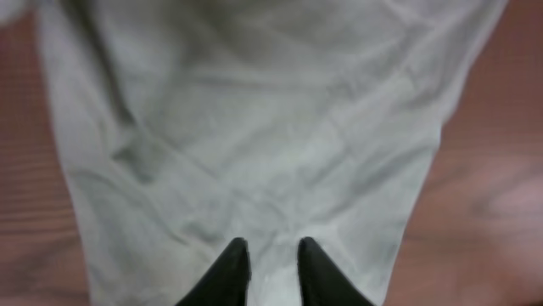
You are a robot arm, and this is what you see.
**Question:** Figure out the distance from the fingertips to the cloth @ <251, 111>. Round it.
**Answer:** The fingertips are 0.12 m from the cloth @ <251, 111>.

